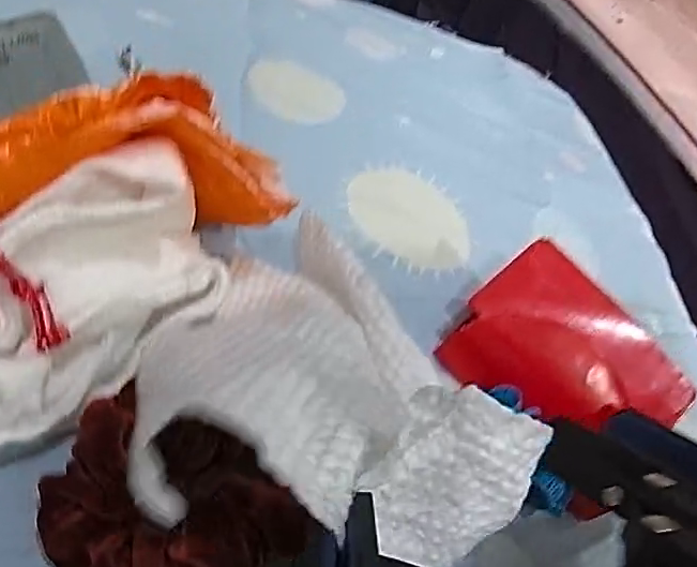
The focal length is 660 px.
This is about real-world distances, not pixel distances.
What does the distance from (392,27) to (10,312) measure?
12.77 inches

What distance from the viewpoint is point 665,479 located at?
158 mm

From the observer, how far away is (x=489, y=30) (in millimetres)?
740

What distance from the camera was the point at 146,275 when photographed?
0.183 meters

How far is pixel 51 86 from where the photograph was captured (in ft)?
0.798

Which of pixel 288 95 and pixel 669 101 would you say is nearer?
pixel 288 95

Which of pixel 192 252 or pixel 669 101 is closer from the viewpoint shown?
pixel 192 252

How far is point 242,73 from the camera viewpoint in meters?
0.309

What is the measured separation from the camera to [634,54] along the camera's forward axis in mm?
506

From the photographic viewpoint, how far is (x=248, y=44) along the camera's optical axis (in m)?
0.326

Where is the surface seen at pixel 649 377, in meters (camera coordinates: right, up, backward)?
(0.114, -0.034, -0.229)

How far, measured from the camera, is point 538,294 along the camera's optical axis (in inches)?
9.49

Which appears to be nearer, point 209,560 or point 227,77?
point 209,560

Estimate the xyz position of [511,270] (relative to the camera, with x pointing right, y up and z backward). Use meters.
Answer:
(0.062, 0.005, -0.246)

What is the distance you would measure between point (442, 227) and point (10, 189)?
200 mm

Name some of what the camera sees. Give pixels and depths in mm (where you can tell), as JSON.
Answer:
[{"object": "white paper towel", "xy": [299, 362]}, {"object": "dark red scrunchie", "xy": [160, 545], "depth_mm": 141}]

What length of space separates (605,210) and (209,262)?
10.83 inches

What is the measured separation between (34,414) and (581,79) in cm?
62.0
